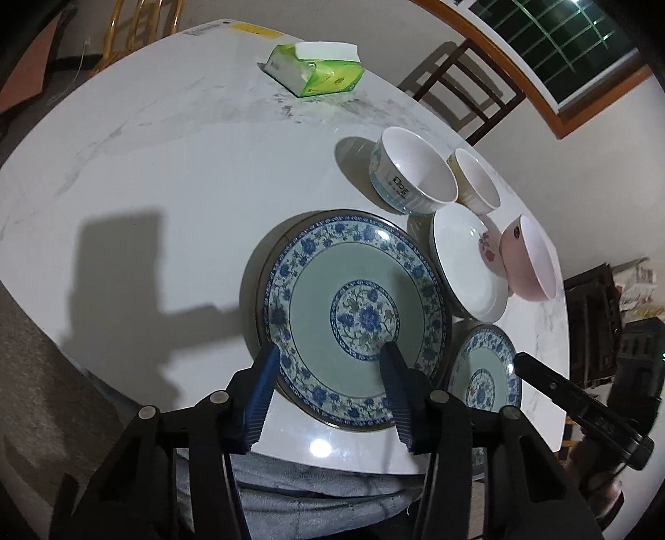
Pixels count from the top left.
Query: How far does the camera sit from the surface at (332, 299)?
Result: Approximately 21.7 centimeters
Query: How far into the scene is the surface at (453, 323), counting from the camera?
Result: Approximately 28.3 centimeters
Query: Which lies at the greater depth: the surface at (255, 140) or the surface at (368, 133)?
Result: The surface at (368, 133)
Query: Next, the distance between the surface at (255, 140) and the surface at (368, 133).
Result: Approximately 17.9 centimeters
